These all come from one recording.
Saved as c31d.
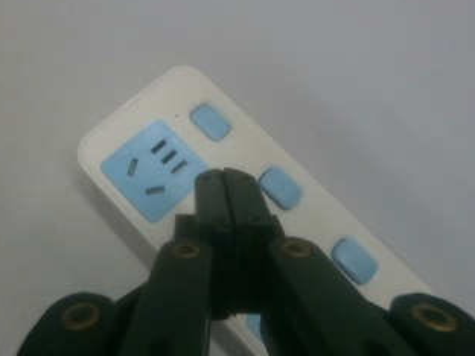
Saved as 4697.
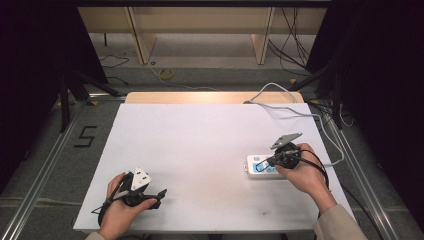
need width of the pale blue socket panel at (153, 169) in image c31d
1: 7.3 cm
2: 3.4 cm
2
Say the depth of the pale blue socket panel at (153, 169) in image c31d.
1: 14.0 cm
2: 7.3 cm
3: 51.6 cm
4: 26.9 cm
1
